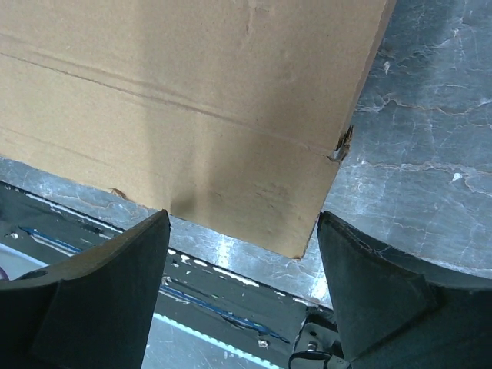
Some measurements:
the cardboard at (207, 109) lateral offset from jaws = 1.3cm to the left
end effector to the cardboard axial = 1.5cm
